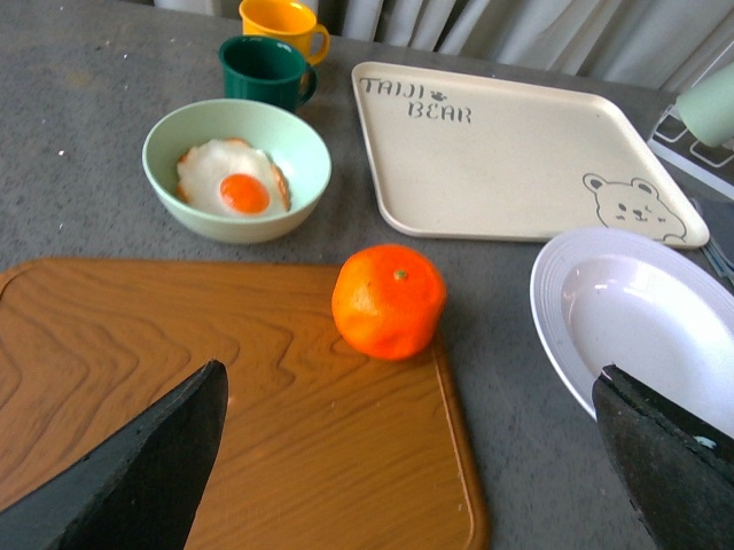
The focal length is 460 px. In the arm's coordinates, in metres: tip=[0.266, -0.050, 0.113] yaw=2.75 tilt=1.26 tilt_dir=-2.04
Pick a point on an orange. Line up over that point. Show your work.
Orange: at (388, 298)
Going straight down, the gripper lands at: (294, 548)
Offset right in the picture ~ 0.032 m
Offset up in the picture ~ 0.118 m
Picture right, in the arm's axes = (cos(yaw), sin(yaw)) = (cos(2.75), sin(2.75)) = (-0.924, 0.382)
Picture up, in the arm's axes = (-sin(yaw), cos(yaw)) = (-0.382, -0.924)
Move = offset right * picture right + offset up * picture up = 0.032 * (-0.924, 0.382) + 0.118 * (-0.382, -0.924) = (-0.075, -0.097) m
New position = tip + move = (0.266, -0.050) + (-0.075, -0.097) = (0.191, -0.147) m
Length of the move = sqrt((-0.075)**2 + (-0.097)**2) = 0.123 m
Lined up already (within 0.02 m)? 0.123 >= 0.02, so no
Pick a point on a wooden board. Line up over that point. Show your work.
Wooden board: at (345, 453)
Going straight down, the gripper lands at: (294, 548)
Offset right in the picture ~ 0.024 m
Offset up in the picture ~ 0.050 m
Picture right, in the arm's axes = (cos(yaw), sin(yaw)) = (cos(2.75), sin(2.75)) = (-0.924, 0.382)
Picture up, in the arm's axes = (-sin(yaw), cos(yaw)) = (-0.382, -0.924)
Move = offset right * picture right + offset up * picture up = 0.024 * (-0.924, 0.382) + 0.050 * (-0.382, -0.924) = (-0.041, -0.037) m
New position = tip + move = (0.266, -0.050) + (-0.041, -0.037) = (0.225, -0.087) m
Length of the move = sqrt((-0.041)**2 + (-0.037)**2) = 0.055 m
Lined up already (within 0.02 m)? 0.055 >= 0.02, so no
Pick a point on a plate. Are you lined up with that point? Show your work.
Plate: at (477, 157)
Going straight down, the gripper lands at: (294, 548)
Offset right in the picture ~ 0.148 m
Offset up in the picture ~ 0.364 m
Picture right, in the arm's axes = (cos(yaw), sin(yaw)) = (cos(2.75), sin(2.75)) = (-0.924, 0.382)
Picture up, in the arm's axes = (-sin(yaw), cos(yaw)) = (-0.382, -0.924)
Move = offset right * picture right + offset up * picture up = 0.148 * (-0.924, 0.382) + 0.364 * (-0.382, -0.924) = (-0.276, -0.280) m
New position = tip + move = (0.266, -0.050) + (-0.276, -0.280) = (-0.010, -0.330) m
Length of the move = sqrt((-0.276)**2 + (-0.280)**2) = 0.393 m
Lined up (within 0.02 m)? 0.393 >= 0.02, so no
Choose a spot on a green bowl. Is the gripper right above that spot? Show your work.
Green bowl: at (273, 131)
Going straight down, the gripper lands at: (294, 548)
Offset right in the picture ~ -0.056 m
Offset up in the picture ~ 0.288 m
Picture right, in the arm's axes = (cos(yaw), sin(yaw)) = (cos(2.75), sin(2.75)) = (-0.924, 0.382)
Picture up, in the arm's axes = (-sin(yaw), cos(yaw)) = (-0.382, -0.924)
Move = offset right * picture right + offset up * picture up = -0.056 * (-0.924, 0.382) + 0.288 * (-0.382, -0.924) = (-0.058, -0.288) m
New position = tip + move = (0.266, -0.050) + (-0.058, -0.288) = (0.208, -0.338) m
Length of the move = sqrt((-0.058)**2 + (-0.288)**2) = 0.294 m
Lined up (within 0.02 m)? 0.294 >= 0.02, so no
